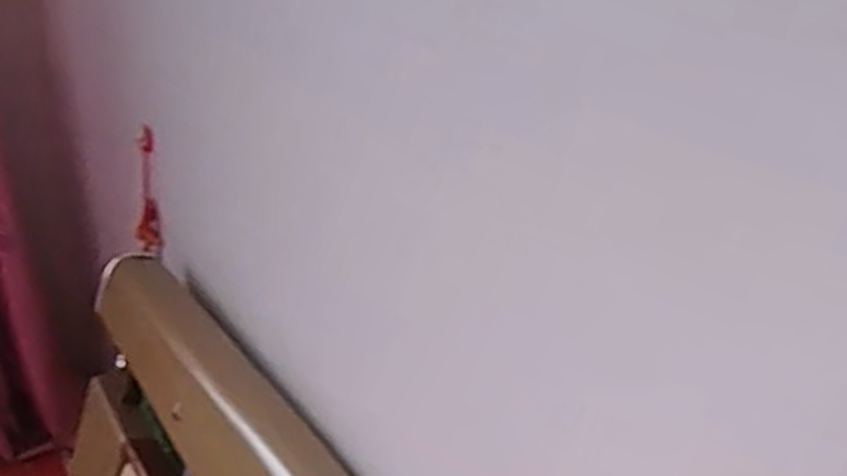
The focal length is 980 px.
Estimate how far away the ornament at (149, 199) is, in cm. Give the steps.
Opposite edges: (140, 126), (151, 256)
Actual size ≈ 13.0 cm
Apparent size = √((151 − 140)² + (256 − 126)²) = 130 px
Distance = focal length × actual size / apparent size = 980 × 13.0 / 130 = 98.0 cm
